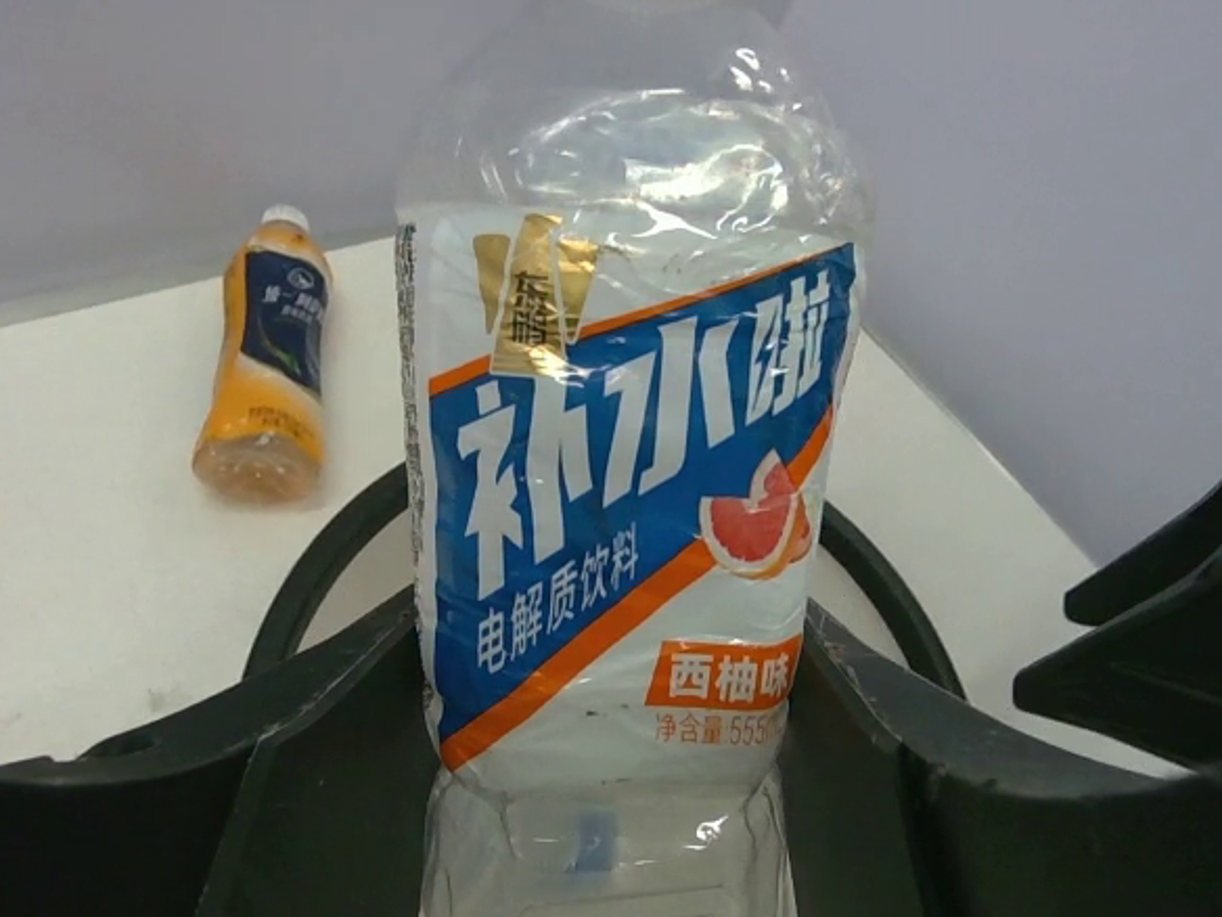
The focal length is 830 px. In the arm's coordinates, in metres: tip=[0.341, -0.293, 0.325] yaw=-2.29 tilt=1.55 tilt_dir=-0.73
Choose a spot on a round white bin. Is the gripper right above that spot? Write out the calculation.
Round white bin: pixel (327, 585)
Going straight down, the gripper lands at: (612, 598)
Gap right in the image ≈ -0.055 m
Gap up in the image ≈ 0.030 m
Image right, in the arm's axes = (cos(yaw), sin(yaw)) = (cos(-2.29), sin(-2.29)) = (-0.659, -0.752)
Image up, in the arm's axes = (-sin(yaw), cos(yaw)) = (0.752, -0.659)
Move = gap right * image right + gap up * image up = -0.055 * (-0.659, -0.752) + 0.030 * (0.752, -0.659) = (0.059, 0.022) m
Goal = tip + move = (0.341, -0.293) + (0.059, 0.022) = (0.400, -0.271) m
Length of the move = sqrt(0.059^2 + 0.022^2) = 0.063 m
Lined up (within 0.02 m)? 0.063 >= 0.02, so no
